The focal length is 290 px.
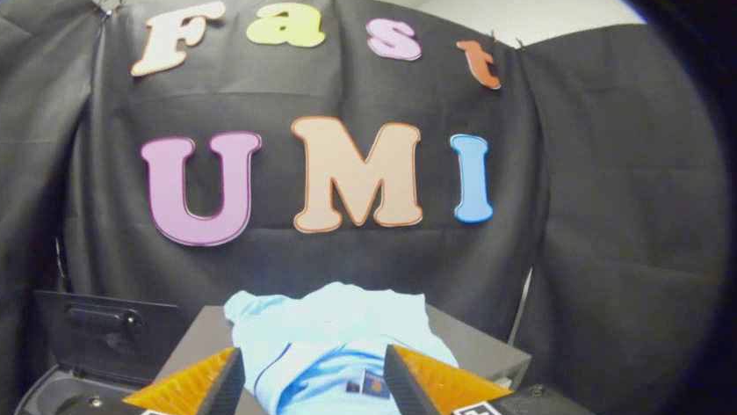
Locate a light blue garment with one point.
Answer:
(323,353)

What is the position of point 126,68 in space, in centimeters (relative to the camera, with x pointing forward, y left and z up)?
(55.2, 71.0, 54.2)

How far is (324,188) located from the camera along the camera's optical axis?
2.330 ft

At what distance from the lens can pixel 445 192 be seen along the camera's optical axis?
833 mm

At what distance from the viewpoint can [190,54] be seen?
0.62 metres

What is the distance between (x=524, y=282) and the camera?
94.3 centimetres

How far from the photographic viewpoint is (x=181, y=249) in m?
0.62

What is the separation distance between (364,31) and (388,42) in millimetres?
92

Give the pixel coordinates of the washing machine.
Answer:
(51, 397)

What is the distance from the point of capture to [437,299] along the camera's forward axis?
2.682 ft

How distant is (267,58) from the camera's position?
693mm

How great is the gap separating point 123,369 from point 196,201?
19.91 inches

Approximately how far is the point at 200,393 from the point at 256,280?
0.66 meters

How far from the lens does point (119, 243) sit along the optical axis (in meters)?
0.55

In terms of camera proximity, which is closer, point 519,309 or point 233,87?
point 233,87

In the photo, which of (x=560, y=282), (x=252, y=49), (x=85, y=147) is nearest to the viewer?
(x=85, y=147)

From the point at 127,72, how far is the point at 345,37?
70.2 cm

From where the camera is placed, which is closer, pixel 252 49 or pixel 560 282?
pixel 252 49

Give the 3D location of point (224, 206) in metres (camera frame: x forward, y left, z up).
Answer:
(0.652, 0.355, 0.009)
